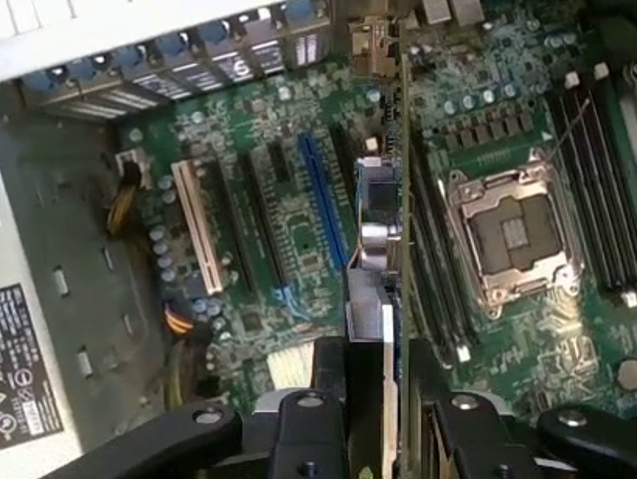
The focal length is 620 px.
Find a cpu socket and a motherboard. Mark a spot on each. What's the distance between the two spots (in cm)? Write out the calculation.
Cpu socket: at (513, 227), depth ~ 40.3 cm
Motherboard: at (538, 300), depth ~ 40.6 cm
Gap across the image ~ 5.2 cm
Depth gap = 40.6 - 40.3 = 0.3 cm
Total distance = sqrt(gap across the image**2 + depth gap**2) = sqrt(5.2**2 + 0.3**2) = 5.2 cm
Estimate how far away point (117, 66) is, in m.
0.28
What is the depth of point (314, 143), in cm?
39.5
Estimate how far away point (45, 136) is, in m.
0.30
